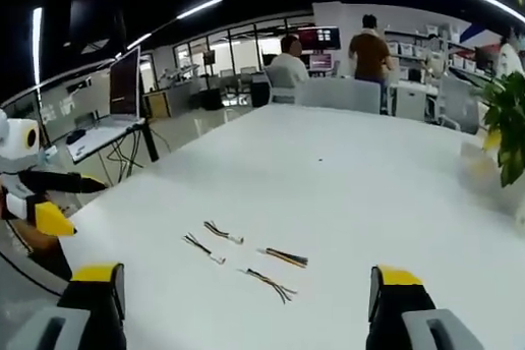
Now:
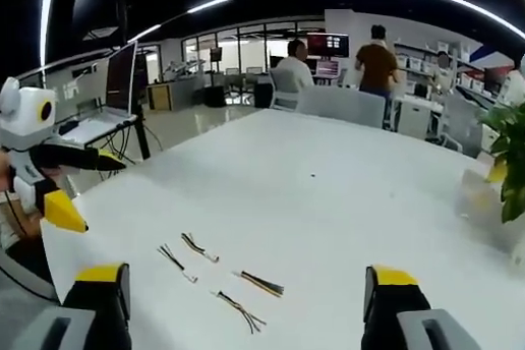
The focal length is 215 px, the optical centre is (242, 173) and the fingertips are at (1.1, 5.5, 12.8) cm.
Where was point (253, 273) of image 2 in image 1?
[278, 249]
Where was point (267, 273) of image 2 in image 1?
[290, 247]
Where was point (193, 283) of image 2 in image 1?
[221, 264]
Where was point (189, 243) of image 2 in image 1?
[212, 229]
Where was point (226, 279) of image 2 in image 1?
[252, 257]
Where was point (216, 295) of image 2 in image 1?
[245, 272]
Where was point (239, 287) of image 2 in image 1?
[266, 262]
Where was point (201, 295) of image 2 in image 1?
[230, 274]
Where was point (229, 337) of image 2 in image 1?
[262, 309]
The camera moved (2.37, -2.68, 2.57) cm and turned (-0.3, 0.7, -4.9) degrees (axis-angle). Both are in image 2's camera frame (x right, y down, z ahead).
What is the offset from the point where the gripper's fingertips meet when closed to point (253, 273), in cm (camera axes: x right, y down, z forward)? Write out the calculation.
Match in image 1: (278, 249)
Lens distortion: too large to triangulate
Depth ≈ 29.0 cm
Right of the camera ≈ 1.6 cm
Down from the camera ≈ 14.7 cm
Offset = (right, down, depth) - fingertips = (1.6, 14.7, 29.0) - (1.1, 5.5, 12.8) = (0.5, 9.2, 16.2) cm
Between the fingers? no
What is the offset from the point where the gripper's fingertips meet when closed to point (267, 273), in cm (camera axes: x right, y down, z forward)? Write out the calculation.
Match in image 1: (290, 247)
Lens distortion: too large to triangulate
Depth ≈ 28.9 cm
Right of the camera ≈ 3.5 cm
Down from the camera ≈ 14.6 cm
Offset = (right, down, depth) - fingertips = (3.5, 14.6, 28.9) - (1.1, 5.5, 12.8) = (2.4, 9.1, 16.1) cm
Between the fingers? no
